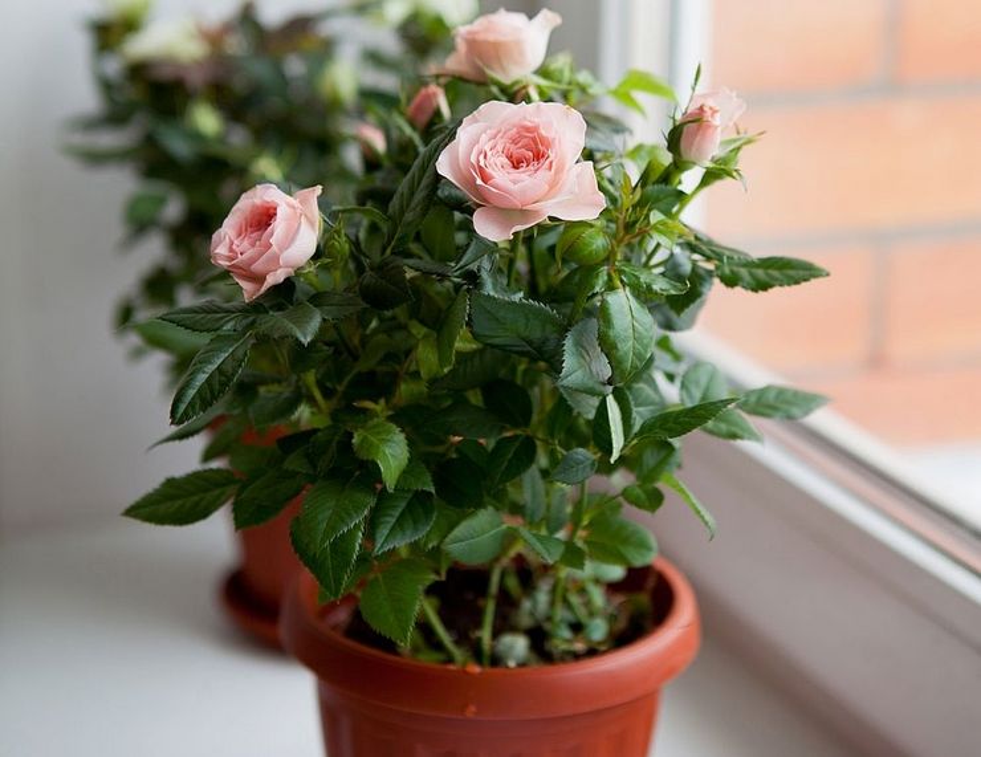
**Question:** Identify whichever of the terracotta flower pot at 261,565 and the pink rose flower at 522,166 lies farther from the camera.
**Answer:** The terracotta flower pot.

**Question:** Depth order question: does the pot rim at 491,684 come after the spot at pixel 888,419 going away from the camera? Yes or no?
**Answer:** No.

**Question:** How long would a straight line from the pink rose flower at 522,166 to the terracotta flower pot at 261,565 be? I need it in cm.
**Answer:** 36.4 centimetres.

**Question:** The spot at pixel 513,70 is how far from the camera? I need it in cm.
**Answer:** 64.2 centimetres.

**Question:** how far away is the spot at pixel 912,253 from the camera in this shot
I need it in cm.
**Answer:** 88.4 centimetres.

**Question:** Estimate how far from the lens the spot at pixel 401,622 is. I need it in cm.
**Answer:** 61.8 centimetres.

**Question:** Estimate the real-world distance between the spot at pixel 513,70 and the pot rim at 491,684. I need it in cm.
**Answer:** 19.7 centimetres.

